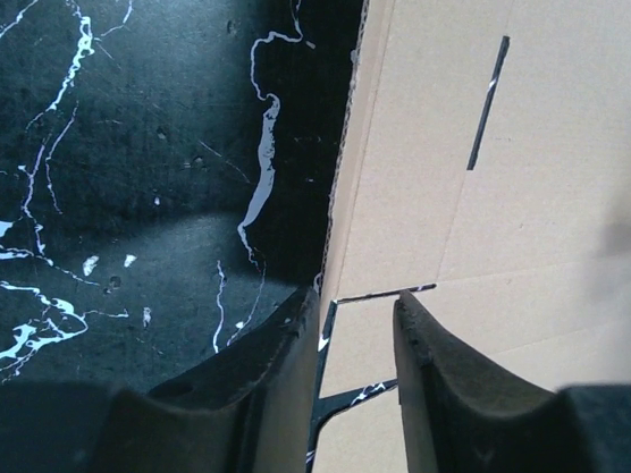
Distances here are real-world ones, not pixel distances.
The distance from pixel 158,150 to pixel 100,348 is 74 millimeters.
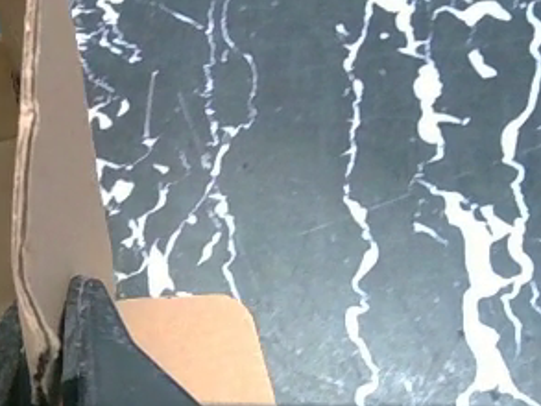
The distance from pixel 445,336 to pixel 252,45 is 117 millimeters.
